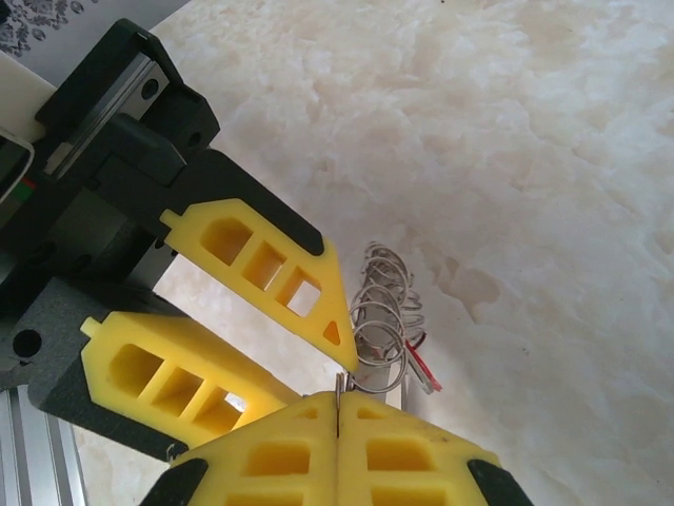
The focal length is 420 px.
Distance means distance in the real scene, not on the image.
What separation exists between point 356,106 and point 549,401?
26.1 centimetres

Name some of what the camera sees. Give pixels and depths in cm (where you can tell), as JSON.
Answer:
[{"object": "red tag", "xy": [419, 367]}, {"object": "table", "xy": [527, 158], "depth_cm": 28.0}]

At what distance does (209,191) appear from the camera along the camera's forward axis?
0.102 m

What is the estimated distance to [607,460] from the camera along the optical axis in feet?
0.642

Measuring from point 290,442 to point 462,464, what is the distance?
0.029m

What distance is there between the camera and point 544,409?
0.697 feet

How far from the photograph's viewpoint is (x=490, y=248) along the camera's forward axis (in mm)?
260

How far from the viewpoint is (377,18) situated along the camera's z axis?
39.4 cm

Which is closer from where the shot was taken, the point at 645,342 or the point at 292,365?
the point at 645,342

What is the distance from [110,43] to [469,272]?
0.217m

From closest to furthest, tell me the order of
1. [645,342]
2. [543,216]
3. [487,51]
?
[645,342] < [543,216] < [487,51]

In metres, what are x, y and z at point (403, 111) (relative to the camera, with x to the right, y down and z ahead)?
(0.053, -0.117, 0.332)

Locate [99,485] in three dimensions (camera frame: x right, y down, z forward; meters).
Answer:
(-0.156, 0.149, 0.268)

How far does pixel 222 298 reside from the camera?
1.001 feet

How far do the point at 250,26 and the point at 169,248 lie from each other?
400 mm

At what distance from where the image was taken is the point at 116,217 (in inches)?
4.43

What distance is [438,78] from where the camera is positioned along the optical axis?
336mm

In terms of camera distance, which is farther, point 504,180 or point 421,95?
point 421,95
